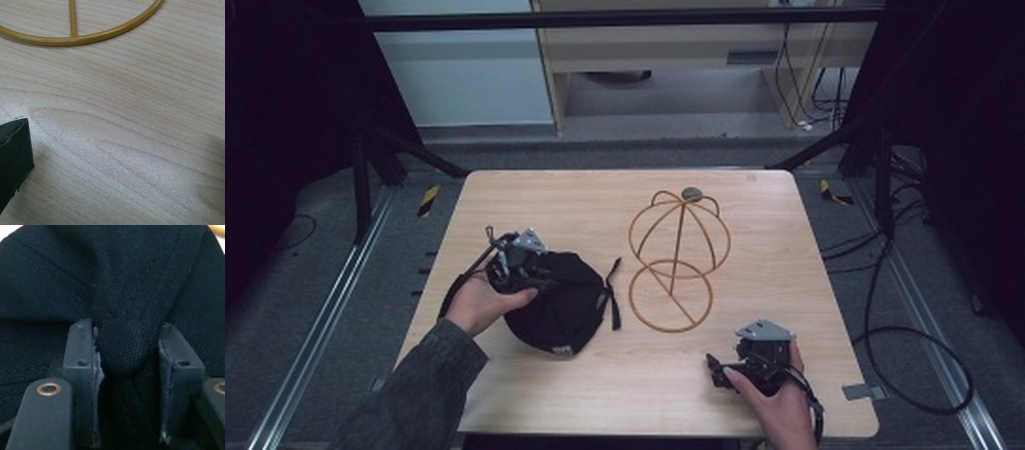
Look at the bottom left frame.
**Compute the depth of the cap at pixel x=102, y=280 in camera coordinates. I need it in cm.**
The cap at pixel x=102, y=280 has a depth from the camera of 12.2 cm.

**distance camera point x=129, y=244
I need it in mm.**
The camera sees point x=129, y=244 at a depth of 134 mm.

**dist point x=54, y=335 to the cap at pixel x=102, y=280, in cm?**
Taking depth into account, point x=54, y=335 and the cap at pixel x=102, y=280 are 3.2 cm apart.

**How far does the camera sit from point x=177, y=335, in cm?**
The distance from the camera to point x=177, y=335 is 10.1 cm.

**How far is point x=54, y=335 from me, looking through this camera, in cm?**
Relative to the camera, point x=54, y=335 sits at a depth of 12.6 cm.

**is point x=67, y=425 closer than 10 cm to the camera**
Yes

